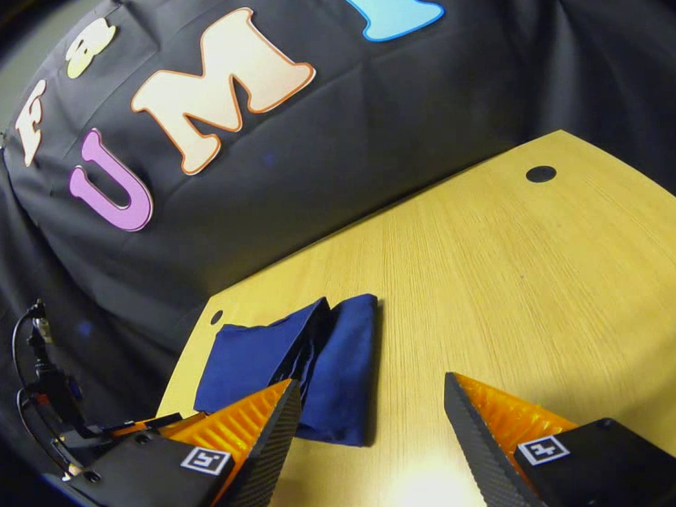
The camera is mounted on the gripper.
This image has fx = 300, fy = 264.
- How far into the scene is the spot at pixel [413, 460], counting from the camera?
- about 23.3 centimeters
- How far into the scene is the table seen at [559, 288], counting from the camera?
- about 28.8 centimeters
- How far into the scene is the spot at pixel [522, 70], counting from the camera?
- about 47.4 centimeters
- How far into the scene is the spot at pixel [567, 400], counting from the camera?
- about 18.3 centimeters
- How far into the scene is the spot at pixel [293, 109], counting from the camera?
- about 58.6 centimeters
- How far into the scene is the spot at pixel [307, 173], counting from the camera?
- about 68.0 centimeters
